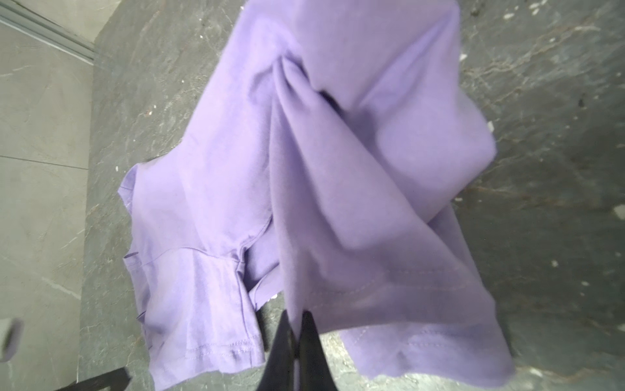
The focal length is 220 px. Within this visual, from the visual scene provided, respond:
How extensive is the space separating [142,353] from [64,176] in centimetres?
45.1

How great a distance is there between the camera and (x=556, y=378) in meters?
0.10

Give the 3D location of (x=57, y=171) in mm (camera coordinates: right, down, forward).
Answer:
(-540, -50, 487)

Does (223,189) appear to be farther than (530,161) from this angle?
Yes

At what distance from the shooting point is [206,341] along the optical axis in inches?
8.30

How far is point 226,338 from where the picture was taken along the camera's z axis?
20.1cm

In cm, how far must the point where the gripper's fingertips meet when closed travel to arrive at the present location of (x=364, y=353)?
7.5

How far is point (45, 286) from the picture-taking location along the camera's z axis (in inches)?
17.66

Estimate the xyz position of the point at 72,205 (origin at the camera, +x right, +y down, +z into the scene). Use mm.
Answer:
(-518, 21, 498)

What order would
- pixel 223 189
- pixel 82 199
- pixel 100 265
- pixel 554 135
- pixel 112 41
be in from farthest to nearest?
pixel 82 199 > pixel 112 41 > pixel 100 265 > pixel 223 189 > pixel 554 135

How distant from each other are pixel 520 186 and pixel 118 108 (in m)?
0.55

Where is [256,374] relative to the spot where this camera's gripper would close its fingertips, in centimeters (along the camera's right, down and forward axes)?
(-3.7, 9.5, 9.6)

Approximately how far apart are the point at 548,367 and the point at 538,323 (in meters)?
0.02

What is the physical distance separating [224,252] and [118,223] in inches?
11.09

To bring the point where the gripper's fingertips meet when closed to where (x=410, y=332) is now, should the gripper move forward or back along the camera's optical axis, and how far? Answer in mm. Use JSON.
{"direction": "forward", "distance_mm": 35}

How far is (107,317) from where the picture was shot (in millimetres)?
357

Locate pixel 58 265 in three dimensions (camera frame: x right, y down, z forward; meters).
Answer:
(-0.516, 0.140, 0.467)

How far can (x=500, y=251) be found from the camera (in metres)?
0.12

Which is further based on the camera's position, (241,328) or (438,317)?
(241,328)

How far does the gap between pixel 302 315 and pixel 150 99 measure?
387 mm

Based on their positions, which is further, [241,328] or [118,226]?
[118,226]

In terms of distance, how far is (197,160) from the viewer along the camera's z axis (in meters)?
0.18

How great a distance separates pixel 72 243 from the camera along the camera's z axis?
489mm

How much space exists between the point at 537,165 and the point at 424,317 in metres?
0.10

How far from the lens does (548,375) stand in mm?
105

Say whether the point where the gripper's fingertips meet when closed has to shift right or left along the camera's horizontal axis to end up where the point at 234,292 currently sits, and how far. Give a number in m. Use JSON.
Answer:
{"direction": "left", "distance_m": 0.058}

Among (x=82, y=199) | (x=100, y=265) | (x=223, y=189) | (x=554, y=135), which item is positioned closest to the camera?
(x=554, y=135)
